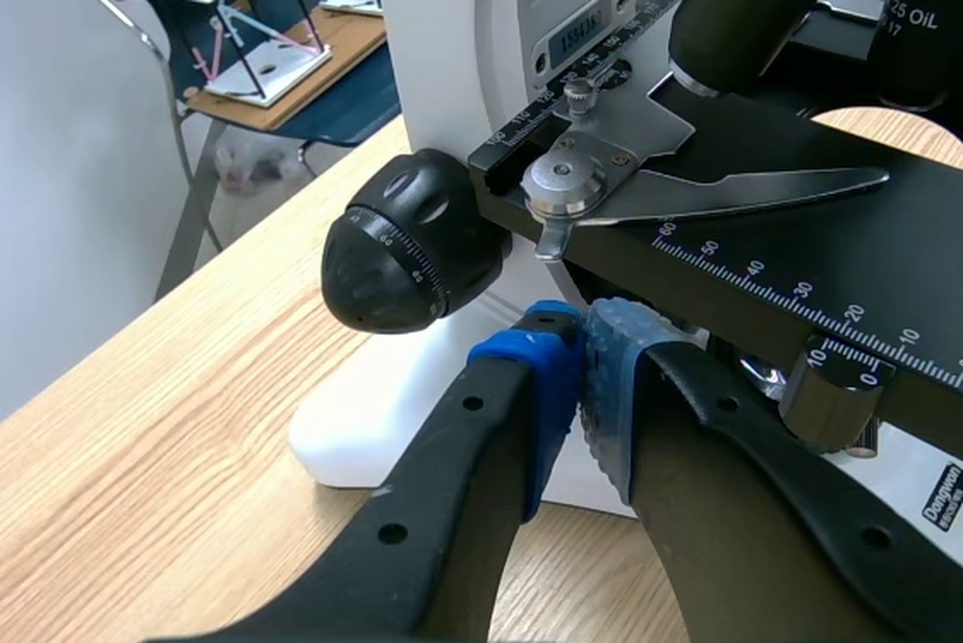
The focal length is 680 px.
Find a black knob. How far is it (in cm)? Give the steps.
Position in the image: (396, 246)
Edges: (363, 186), (446, 314)
Apparent size = √((446 - 363)² + (314 - 186)²) = 153 px
Actual size ≈ 4.9 cm
Distance from the camera = focal length · actual size / apparent size = 680 · 4.9 / 153 = 21.8 cm
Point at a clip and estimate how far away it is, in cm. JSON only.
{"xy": [741, 192], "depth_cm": 14.3}
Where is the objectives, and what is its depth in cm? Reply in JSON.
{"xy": [747, 0], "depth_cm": 12.1}
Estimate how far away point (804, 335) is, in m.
0.124
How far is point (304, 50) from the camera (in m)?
1.107
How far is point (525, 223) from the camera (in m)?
0.161
